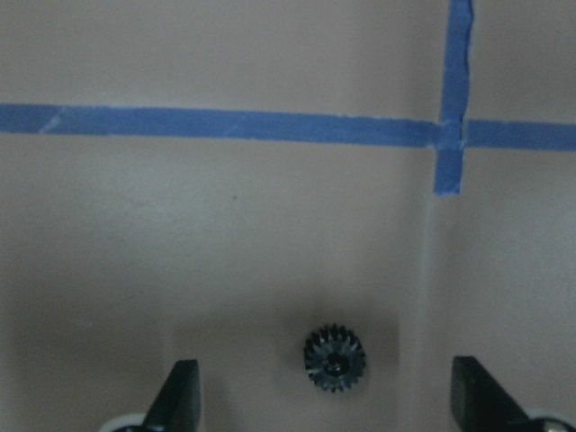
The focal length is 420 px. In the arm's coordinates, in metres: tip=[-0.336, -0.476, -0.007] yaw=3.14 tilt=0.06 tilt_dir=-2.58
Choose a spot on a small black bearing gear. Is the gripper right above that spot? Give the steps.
Small black bearing gear: at (335, 357)
Spot straight below the gripper: (322, 367)
Offset right in the picture ≈ 0.005 m
Offset up in the picture ≈ 0.006 m
Picture right, in the arm's axes = (cos(yaw), sin(yaw)) = (cos(3.14), sin(3.14)) = (-1.000, 0.002)
Picture up, in the arm's axes = (-sin(yaw), cos(yaw)) = (-0.002, -1.000)
Move = offset right × picture right + offset up × picture up = 0.005 × (-1.000, 0.002) + 0.006 × (-0.002, -1.000) = (-0.005, -0.006) m
New position = tip + move = (-0.336, -0.476) + (-0.005, -0.006) = (-0.341, -0.482) m
Length of the move = √((-0.005)² + (-0.006)²) = 0.008 m
Lined up (within 0.02 m)? 0.008 < 0.02, so yes
